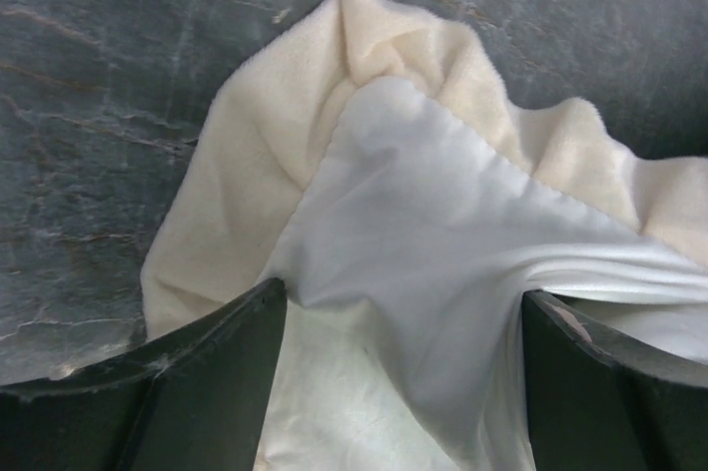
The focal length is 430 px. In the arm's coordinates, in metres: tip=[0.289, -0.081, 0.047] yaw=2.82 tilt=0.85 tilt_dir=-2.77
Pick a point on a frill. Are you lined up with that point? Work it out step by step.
Frill: pixel (259, 142)
Where the gripper would land if lowered straight down: (392, 286)
Offset right in the image: about -0.026 m
Offset up in the image: about 0.048 m
Image right, in the arm's axes = (cos(yaw), sin(yaw)) = (cos(2.82), sin(2.82)) = (-0.949, 0.316)
Image up, in the arm's axes = (-sin(yaw), cos(yaw)) = (-0.316, -0.949)
Move = offset right * image right + offset up * image up = -0.026 * (-0.949, 0.316) + 0.048 * (-0.316, -0.949) = (0.010, -0.054) m
Target = tip + move = (0.289, -0.081) + (0.010, -0.054) = (0.299, -0.135) m
Distance to move = sqrt(0.010^2 + (-0.054)^2) = 0.055 m
Lined up (within 0.02 m)? 0.055 >= 0.02, so no
